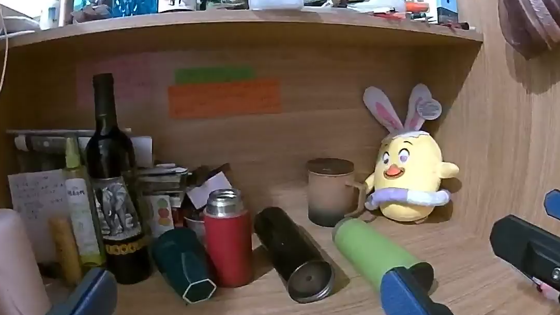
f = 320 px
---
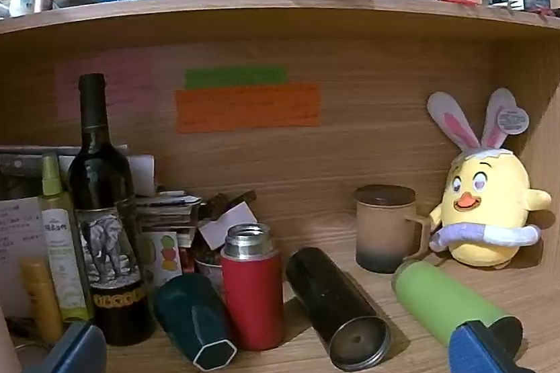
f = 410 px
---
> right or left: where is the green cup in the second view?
Right.
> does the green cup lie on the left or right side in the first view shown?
Left.
